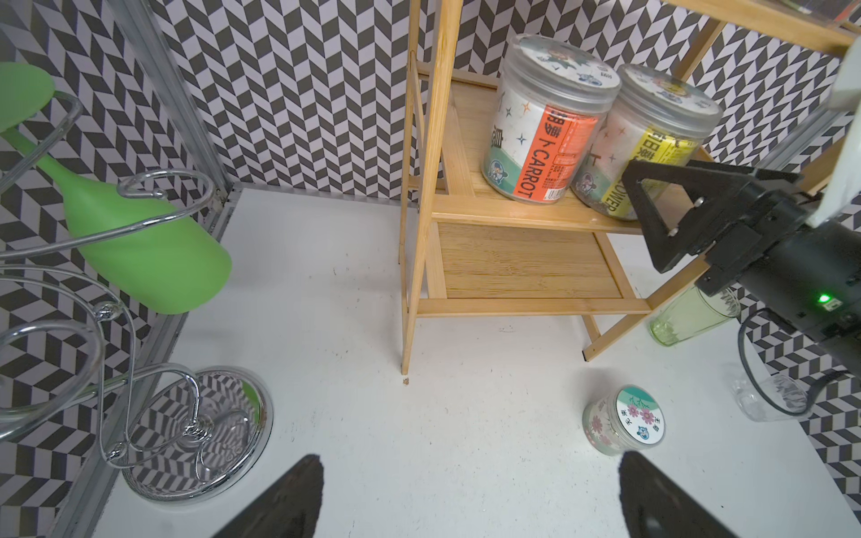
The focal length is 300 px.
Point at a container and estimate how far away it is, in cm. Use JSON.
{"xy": [557, 90], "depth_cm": 19.2}
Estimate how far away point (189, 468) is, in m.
0.34
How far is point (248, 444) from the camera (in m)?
0.37
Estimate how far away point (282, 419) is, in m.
0.40
